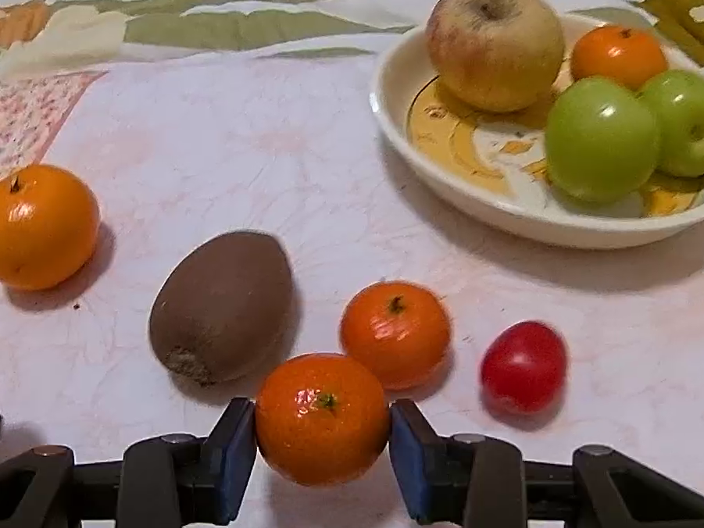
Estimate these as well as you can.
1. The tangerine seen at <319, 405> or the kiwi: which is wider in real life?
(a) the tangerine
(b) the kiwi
b
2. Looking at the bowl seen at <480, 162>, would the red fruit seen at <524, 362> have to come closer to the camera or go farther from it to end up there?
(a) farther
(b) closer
a
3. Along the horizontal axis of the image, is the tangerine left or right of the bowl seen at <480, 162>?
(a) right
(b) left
b
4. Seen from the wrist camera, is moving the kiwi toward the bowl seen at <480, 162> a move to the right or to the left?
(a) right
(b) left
a
